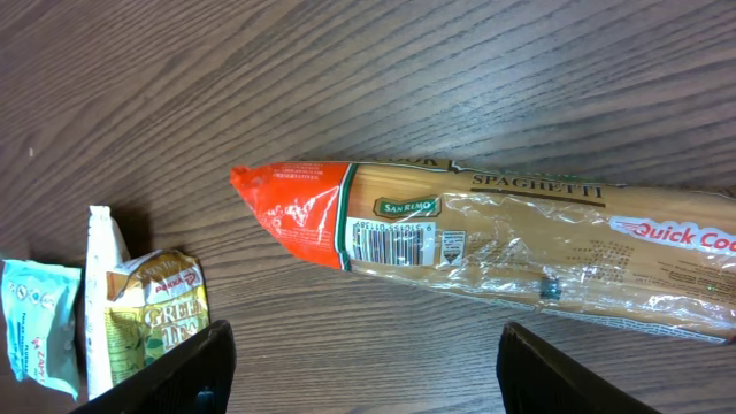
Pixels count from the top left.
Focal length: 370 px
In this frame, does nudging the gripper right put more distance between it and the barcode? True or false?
False
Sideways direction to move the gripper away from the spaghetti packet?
Left
